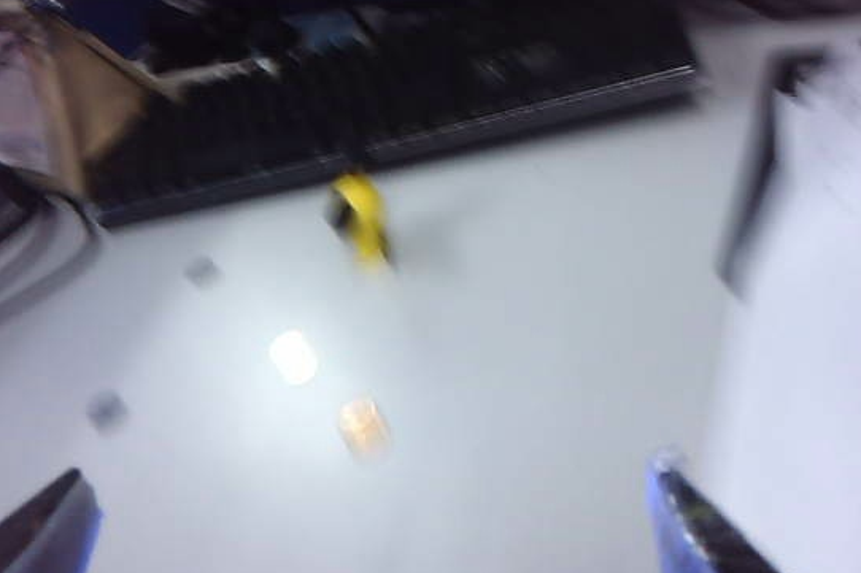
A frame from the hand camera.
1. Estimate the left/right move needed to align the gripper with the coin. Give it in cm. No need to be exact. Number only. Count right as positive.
-3
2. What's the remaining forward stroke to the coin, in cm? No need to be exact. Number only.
16
